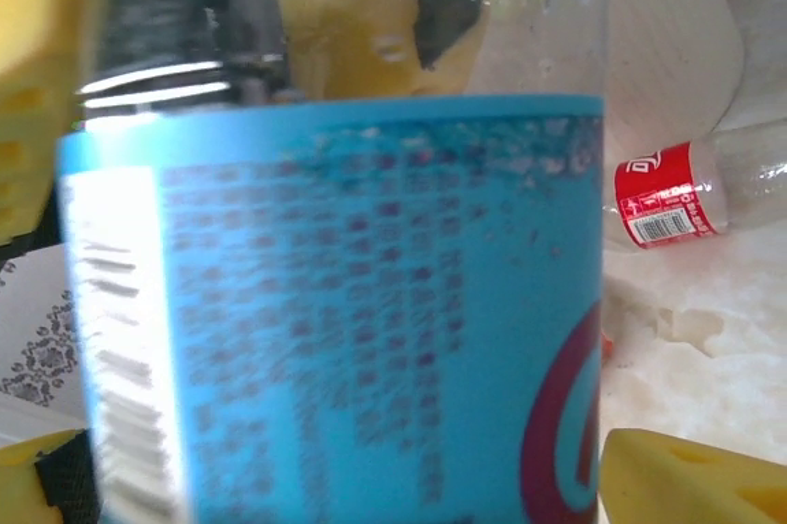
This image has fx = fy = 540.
If the arm adds an item to the left end of the row formed by the small red-banded bottle seen at column 678, row 200 and the blue label seen at column 363, row 357, which one does it go next to, the blue label seen at column 363, row 357 or the small red-banded bottle seen at column 678, row 200?

the blue label

In which direction, rightward or leftward from the camera, would a sideways sweep of the blue label seen at column 363, row 357 bring it into contact with the small red-banded bottle seen at column 678, row 200?

rightward

If fog creeps into the image from the top edge, which of the blue label seen at column 363, row 357 or the small red-banded bottle seen at column 678, row 200 is swallowed first?

the small red-banded bottle

